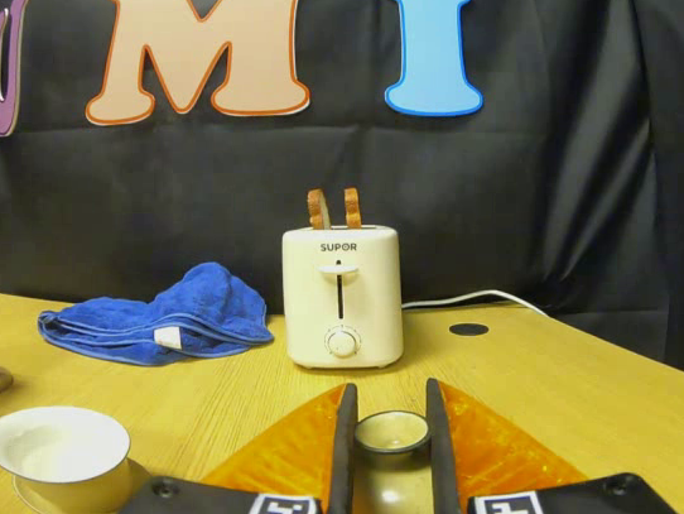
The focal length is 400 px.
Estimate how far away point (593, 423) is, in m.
0.271
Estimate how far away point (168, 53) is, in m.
0.556
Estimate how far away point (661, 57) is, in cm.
66.0
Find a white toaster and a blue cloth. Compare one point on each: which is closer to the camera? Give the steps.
White toaster: pixel (341, 262), depth ≈ 43.3 cm
Blue cloth: pixel (207, 312), depth ≈ 50.2 cm
Depths: 43.3 < 50.2
Answer: white toaster
